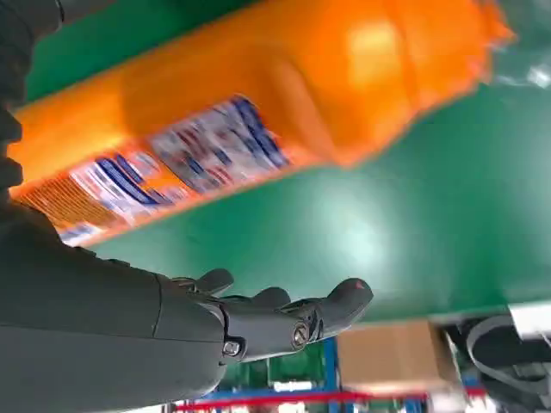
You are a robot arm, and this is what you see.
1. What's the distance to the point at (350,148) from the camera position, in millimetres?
163 millimetres
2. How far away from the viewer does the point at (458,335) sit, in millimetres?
795 millimetres
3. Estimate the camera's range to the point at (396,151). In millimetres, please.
265 millimetres
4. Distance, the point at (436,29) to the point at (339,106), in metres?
0.043 metres
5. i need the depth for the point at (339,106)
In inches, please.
5.9 inches
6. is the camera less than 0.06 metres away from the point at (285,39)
nope
